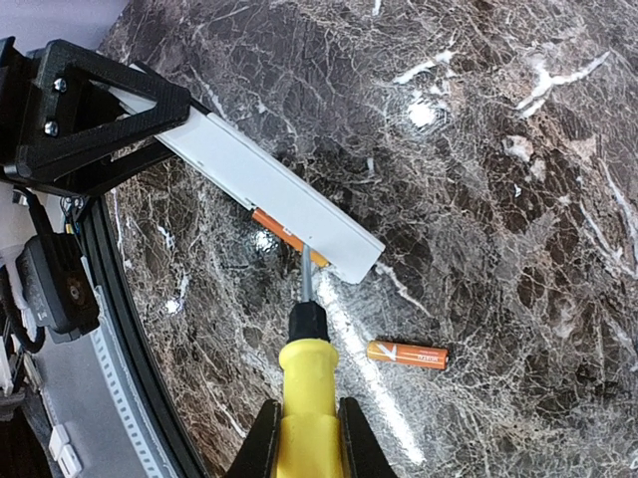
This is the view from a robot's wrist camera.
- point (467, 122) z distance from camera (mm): 159
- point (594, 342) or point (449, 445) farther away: point (449, 445)
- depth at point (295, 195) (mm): 145
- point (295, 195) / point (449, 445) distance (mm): 159
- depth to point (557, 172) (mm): 136
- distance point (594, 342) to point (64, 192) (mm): 287
